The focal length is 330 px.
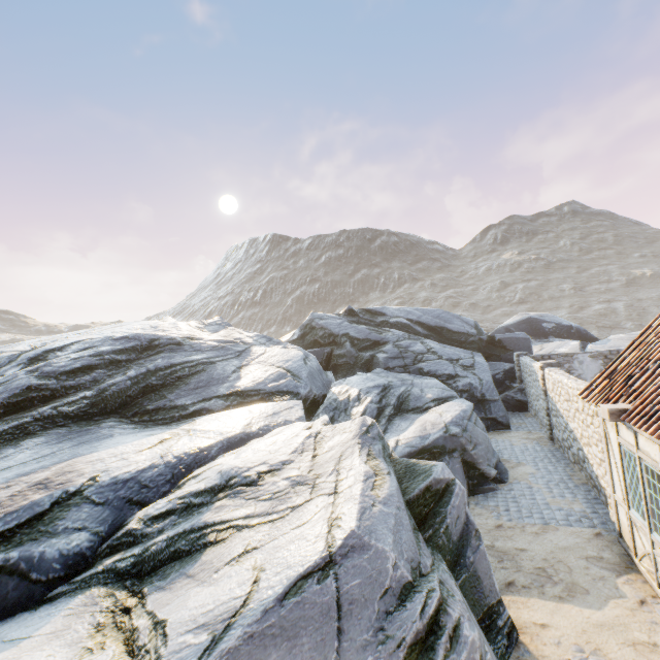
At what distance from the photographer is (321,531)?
364cm

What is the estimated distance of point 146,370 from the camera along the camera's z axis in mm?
11477

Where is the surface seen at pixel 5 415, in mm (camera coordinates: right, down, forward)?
(-8799, 2308, 8953)

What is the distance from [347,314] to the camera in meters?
23.0

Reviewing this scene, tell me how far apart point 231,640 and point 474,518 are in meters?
7.87

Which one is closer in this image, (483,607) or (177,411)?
(483,607)

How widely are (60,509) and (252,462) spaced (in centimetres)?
322

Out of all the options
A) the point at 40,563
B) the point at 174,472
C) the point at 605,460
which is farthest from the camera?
the point at 605,460

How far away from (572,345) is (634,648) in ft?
68.7

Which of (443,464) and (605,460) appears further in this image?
(605,460)

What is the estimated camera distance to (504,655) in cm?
488

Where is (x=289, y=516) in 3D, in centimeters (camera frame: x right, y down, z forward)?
(-52, 237, 421)

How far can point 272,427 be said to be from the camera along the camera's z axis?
8281 millimetres

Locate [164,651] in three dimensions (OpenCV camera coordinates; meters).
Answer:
(-1.45, 2.82, 2.89)

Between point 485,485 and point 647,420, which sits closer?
point 647,420

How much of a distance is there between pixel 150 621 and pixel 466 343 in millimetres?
20738

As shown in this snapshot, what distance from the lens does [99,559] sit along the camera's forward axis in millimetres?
4961

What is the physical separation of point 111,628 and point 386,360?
1524 centimetres

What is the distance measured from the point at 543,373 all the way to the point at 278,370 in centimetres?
1059

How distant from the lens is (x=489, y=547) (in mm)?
7441

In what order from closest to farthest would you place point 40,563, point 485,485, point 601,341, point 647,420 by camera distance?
point 40,563 < point 647,420 < point 485,485 < point 601,341

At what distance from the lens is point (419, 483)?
5.30 m

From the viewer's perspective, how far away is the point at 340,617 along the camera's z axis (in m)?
2.92
